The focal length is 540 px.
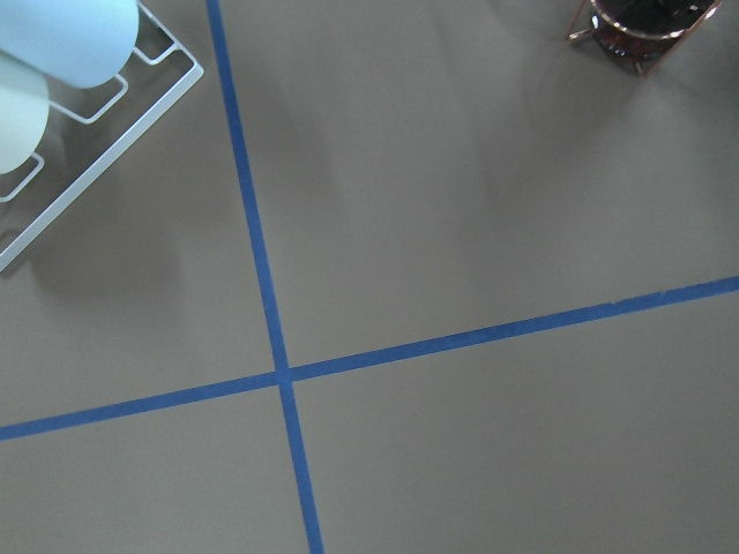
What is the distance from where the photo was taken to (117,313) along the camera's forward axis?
0.402 m

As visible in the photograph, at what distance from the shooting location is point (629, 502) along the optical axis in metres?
0.357

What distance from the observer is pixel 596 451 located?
36.3 cm

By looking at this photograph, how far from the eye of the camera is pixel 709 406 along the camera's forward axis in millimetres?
359

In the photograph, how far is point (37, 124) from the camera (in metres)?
0.331

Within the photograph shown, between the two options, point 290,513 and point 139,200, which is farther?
point 139,200

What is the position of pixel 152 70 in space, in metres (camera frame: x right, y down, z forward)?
(-0.168, -0.162, 0.415)

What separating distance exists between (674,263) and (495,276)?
0.122 meters

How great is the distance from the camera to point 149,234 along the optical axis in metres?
0.406

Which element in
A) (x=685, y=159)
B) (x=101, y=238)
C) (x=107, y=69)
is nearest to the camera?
(x=107, y=69)

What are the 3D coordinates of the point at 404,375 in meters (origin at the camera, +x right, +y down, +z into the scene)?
(0.025, 0.068, 0.379)

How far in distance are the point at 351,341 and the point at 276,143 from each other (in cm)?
15.8

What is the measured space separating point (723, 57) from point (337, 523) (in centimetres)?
42.9

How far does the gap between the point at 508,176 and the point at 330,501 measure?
10.37 inches

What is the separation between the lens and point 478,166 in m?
0.388

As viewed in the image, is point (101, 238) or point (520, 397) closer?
point (520, 397)

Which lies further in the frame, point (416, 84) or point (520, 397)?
point (416, 84)

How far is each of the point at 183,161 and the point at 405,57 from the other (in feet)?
0.610

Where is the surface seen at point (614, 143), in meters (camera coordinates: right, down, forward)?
(0.175, -0.097, 0.381)

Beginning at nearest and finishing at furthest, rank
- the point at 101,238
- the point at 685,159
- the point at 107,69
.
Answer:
the point at 107,69
the point at 685,159
the point at 101,238

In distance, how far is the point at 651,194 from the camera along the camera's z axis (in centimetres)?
37.6

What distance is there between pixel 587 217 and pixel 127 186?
34.2 cm

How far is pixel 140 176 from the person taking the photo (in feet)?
1.348
